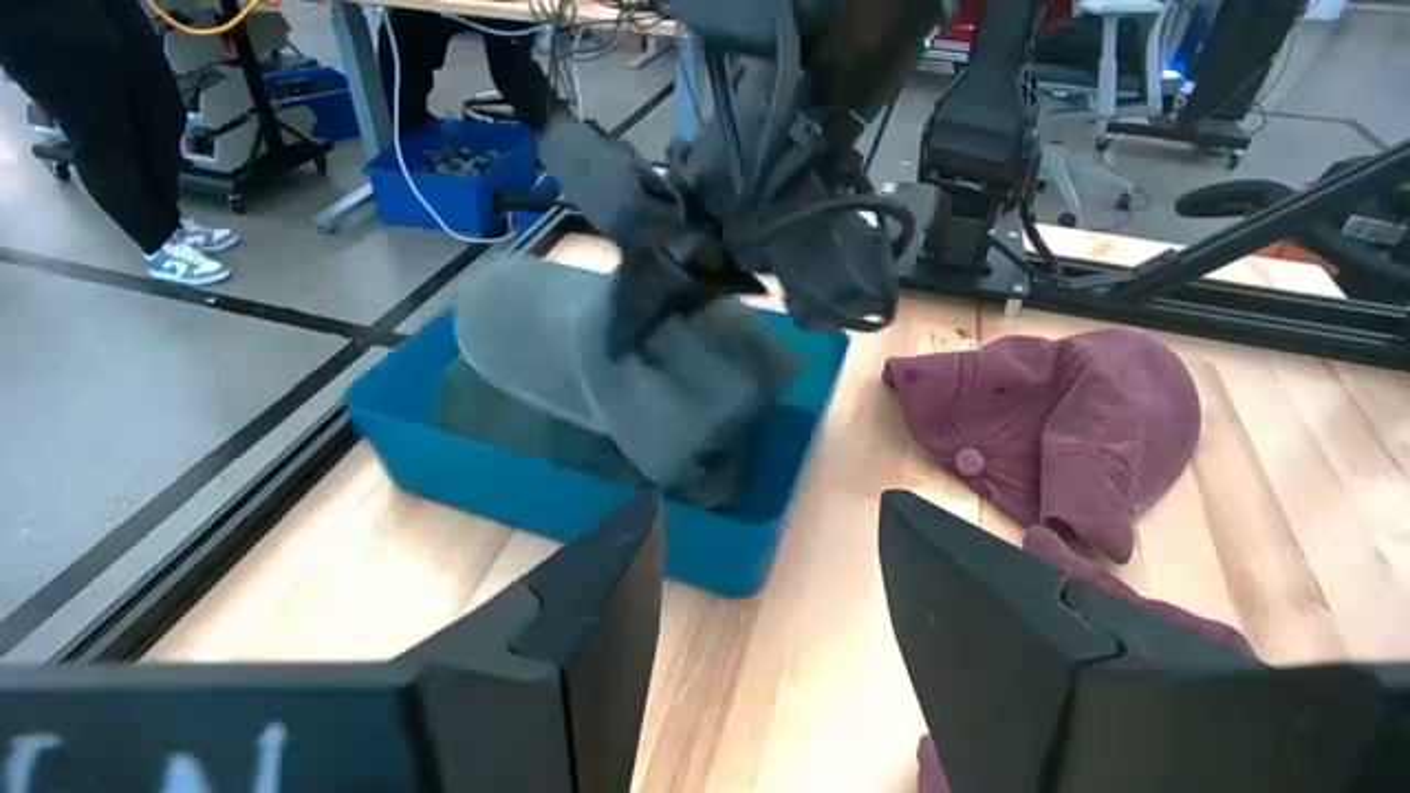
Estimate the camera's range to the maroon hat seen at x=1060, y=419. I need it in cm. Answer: 44.7 cm.
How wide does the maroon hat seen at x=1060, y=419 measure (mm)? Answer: 151 mm.
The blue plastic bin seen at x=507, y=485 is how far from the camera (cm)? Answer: 37.4 cm.
